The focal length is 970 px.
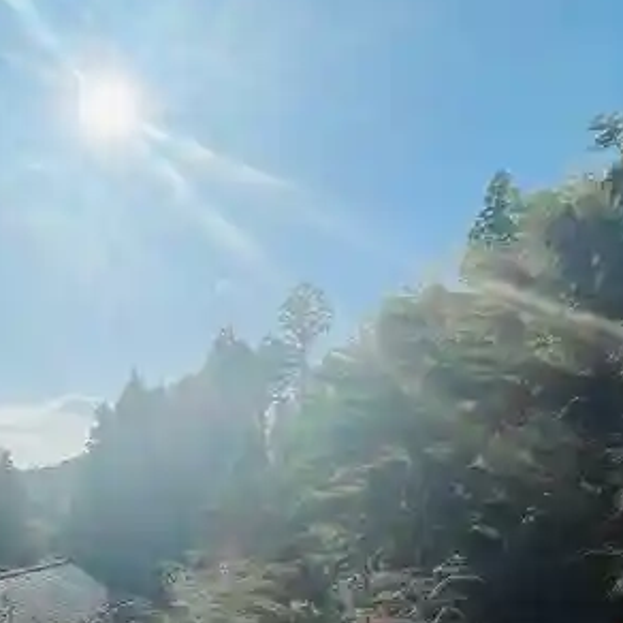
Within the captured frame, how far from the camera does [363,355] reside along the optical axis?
1302 inches

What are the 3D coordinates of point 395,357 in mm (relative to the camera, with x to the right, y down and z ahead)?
(2651, 1568, 31365)

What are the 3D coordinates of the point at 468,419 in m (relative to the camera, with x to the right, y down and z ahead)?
(4.55, 3.24, 28.59)

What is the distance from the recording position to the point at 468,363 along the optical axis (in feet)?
93.1

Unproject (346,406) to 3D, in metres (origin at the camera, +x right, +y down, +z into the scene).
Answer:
(1.15, 3.28, 32.62)

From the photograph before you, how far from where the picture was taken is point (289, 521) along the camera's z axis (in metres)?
32.4

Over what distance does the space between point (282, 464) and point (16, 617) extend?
14.3m

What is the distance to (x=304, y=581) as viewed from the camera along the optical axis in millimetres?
24588

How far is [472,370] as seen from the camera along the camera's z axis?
28.2 m

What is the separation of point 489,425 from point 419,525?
12.6 feet

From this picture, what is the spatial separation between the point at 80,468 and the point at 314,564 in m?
23.7

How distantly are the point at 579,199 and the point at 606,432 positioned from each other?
23.9 feet

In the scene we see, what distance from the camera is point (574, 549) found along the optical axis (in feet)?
84.3

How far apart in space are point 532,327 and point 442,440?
4801mm

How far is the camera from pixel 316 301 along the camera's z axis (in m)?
53.4

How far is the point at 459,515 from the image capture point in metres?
28.5

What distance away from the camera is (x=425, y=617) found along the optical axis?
25.0 meters
